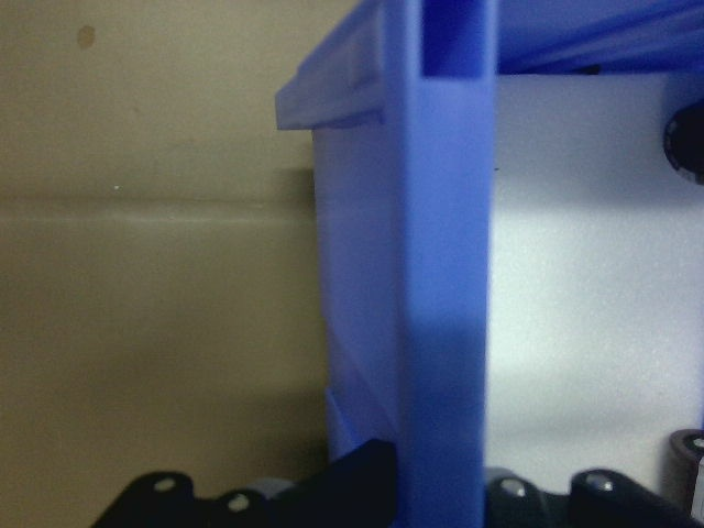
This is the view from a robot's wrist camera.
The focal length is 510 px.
range to the spot at pixel 592,199: 20.5 cm
viewer distance to the spot at pixel 92,424: 24.6 cm
closer to camera (the spot at pixel 542,316 vs the spot at pixel 199,375): The spot at pixel 542,316
the spot at pixel 106,90 distance from lens: 22.7 cm
